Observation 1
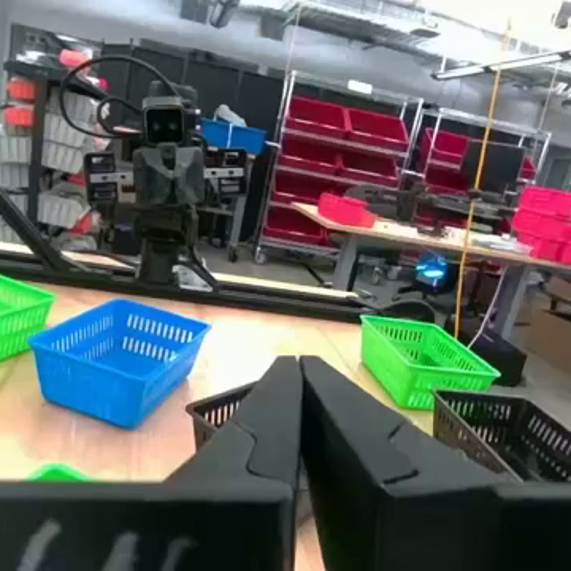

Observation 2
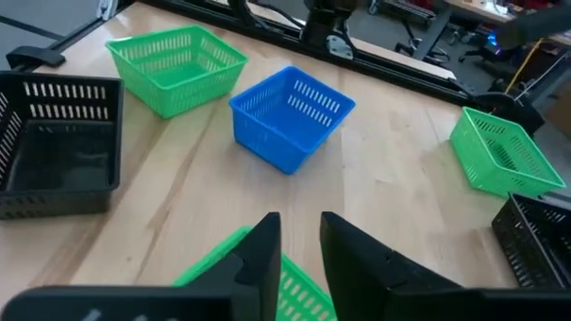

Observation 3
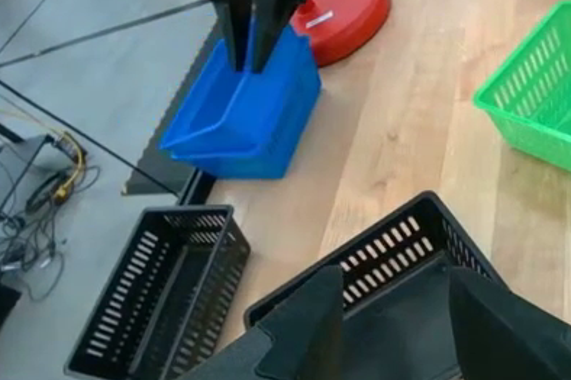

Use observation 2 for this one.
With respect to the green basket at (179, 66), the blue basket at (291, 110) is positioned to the right in the frame.
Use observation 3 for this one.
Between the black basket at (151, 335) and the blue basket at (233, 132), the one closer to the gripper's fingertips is the blue basket.
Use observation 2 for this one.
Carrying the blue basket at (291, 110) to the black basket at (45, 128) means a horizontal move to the left in the frame.
